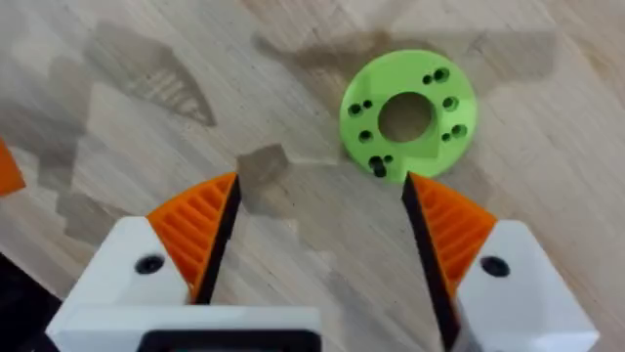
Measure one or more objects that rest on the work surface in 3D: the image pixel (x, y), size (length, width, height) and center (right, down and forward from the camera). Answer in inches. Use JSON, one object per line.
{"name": "green round disc", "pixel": [450, 131], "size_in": [3.4, 3.3, 0.9], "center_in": [2.5, -1.6, 9.5]}

